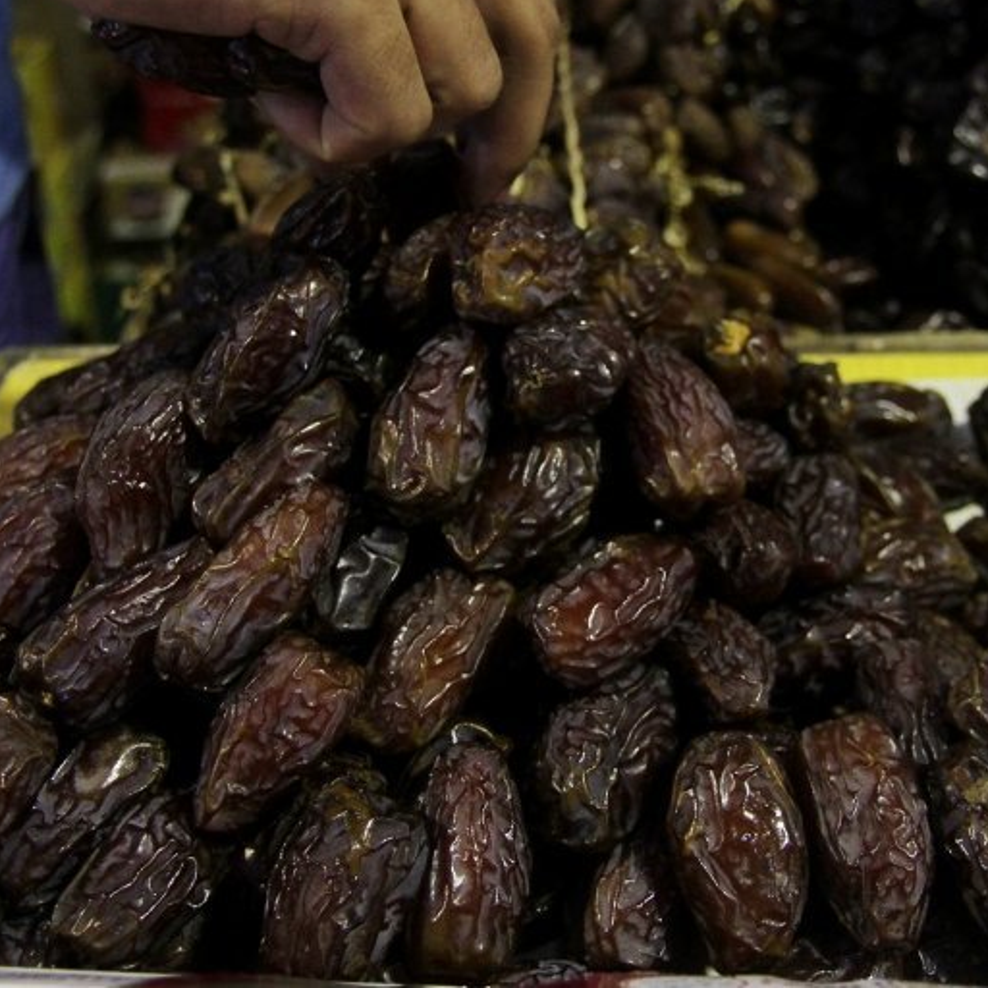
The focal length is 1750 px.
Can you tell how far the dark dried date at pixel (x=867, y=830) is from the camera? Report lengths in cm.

Close to 32.4 centimetres.

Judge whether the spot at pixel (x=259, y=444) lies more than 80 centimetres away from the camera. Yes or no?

no

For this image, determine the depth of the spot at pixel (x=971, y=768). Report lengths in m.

It's roughly 0.337 metres from the lens.

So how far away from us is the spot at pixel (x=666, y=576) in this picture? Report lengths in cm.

Around 35.0 centimetres.

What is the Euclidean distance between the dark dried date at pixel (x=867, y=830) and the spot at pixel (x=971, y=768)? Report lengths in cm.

The distance is about 2.7 centimetres.

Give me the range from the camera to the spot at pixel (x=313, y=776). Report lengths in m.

It's 0.333 metres away.

